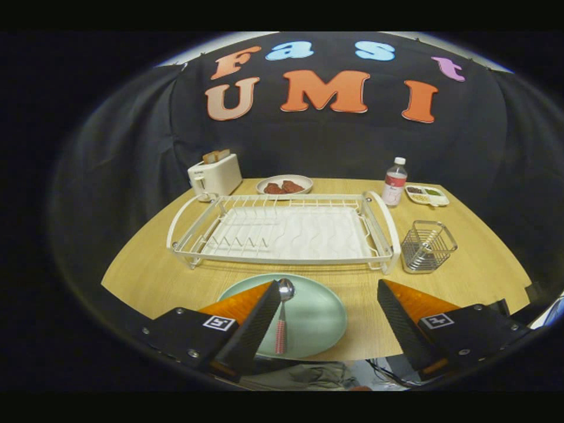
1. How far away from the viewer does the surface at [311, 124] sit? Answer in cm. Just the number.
69.5
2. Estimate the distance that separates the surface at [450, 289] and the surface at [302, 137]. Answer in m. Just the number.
0.769
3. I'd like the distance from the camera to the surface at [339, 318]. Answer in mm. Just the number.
235
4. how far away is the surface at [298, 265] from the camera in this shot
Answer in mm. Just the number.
372
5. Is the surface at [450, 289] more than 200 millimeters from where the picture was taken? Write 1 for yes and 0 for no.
1
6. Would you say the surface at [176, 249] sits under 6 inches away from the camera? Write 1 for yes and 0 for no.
0
